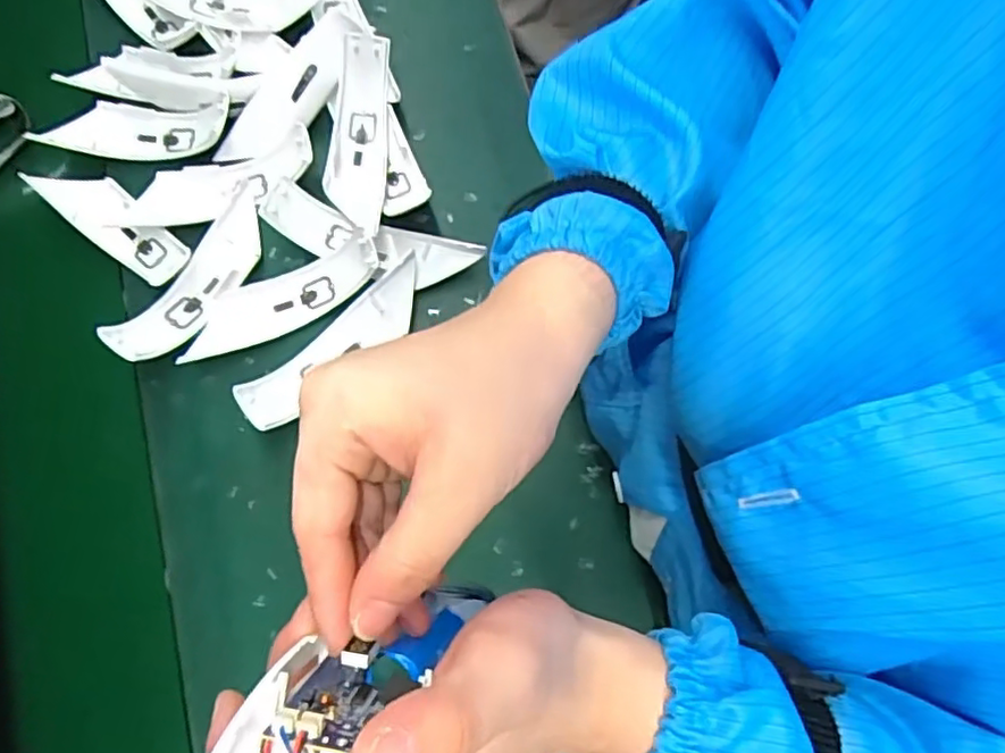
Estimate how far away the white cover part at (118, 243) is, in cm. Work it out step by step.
Edges: (36, 176), (159, 287)
Physical size ≈ 14.2 cm
Size in the image = √((159 − 36)² + (287 − 176)²) = 166 px
Focal length ≈ 710 px
Depth = focal length × physical size / size in the image = 710 × 14.2 / 166 = 60.7 cm
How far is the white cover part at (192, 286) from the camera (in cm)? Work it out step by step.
Edges: (105, 346), (256, 196)
Physical size ≈ 17.5 cm
Size in the image = √((256 − 105)² + (346 − 196)²) = 213 px
Depth = focal length × physical size / size in the image = 710 × 17.5 / 213 = 58.3 cm
